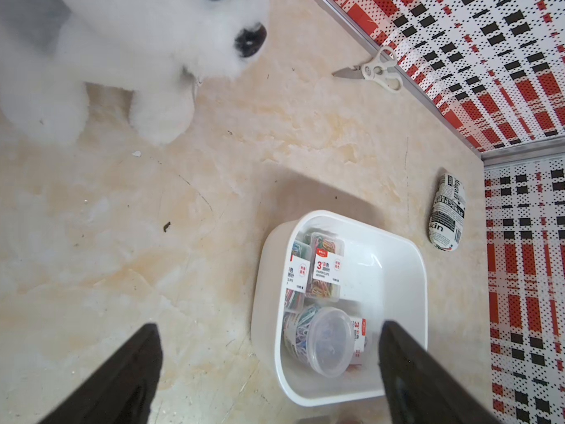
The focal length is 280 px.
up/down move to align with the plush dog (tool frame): 3.3 in up
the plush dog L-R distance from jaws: 2.6 in left
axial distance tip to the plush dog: 3.0 in
